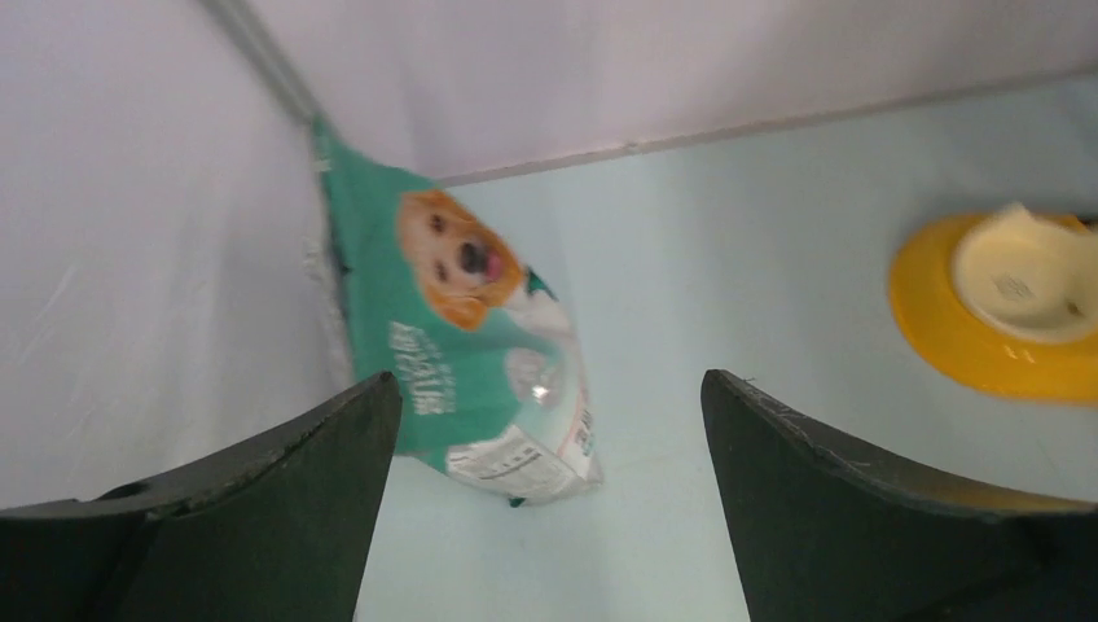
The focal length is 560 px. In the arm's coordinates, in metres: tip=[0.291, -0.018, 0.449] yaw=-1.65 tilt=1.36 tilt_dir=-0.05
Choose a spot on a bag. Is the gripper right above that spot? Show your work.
Bag: pixel (447, 314)
Going straight down, the gripper lands at: (631, 536)
Offset right in the picture ≈ -0.097 m
Offset up in the picture ≈ 0.113 m
Picture right, in the arm's axes = (cos(yaw), sin(yaw)) = (cos(-1.65), sin(-1.65)) = (-0.079, -0.997)
Picture up, in the arm's axes = (-sin(yaw), cos(yaw)) = (0.997, -0.079)
Move = offset right × picture right + offset up × picture up = -0.097 × (-0.079, -0.997) + 0.113 × (0.997, -0.079) = (0.120, 0.088) m
Goal = tip + move = (0.291, -0.018) + (0.120, 0.088) = (0.411, 0.070) m
Distance to move = √(0.120² + 0.088²) = 0.149 m
Lined up (within 0.02 m)? 0.149 ≥ 0.02, so no
